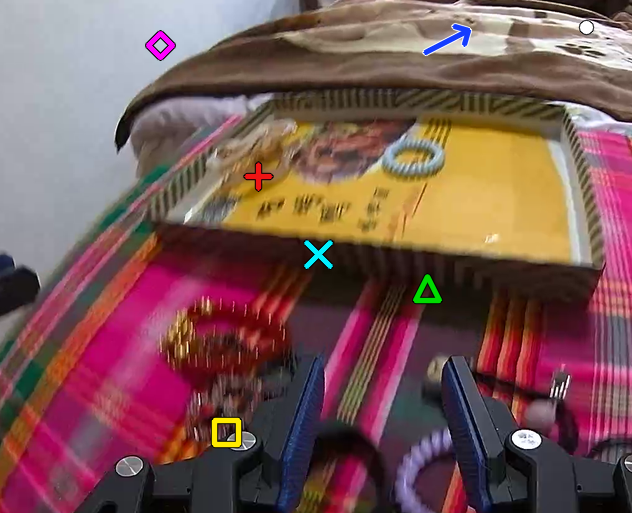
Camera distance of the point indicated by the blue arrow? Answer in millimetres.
824 mm
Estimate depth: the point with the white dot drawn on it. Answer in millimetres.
963 mm
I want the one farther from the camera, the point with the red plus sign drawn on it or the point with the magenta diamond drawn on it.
The point with the magenta diamond drawn on it
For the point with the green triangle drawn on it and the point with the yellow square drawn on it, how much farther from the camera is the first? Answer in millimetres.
46 mm
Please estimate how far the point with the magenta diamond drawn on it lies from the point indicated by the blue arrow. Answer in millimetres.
1259 mm
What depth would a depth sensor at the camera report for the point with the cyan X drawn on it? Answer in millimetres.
232 mm
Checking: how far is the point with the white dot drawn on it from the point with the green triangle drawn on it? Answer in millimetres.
1466 mm
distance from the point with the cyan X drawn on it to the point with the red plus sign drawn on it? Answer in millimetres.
128 mm
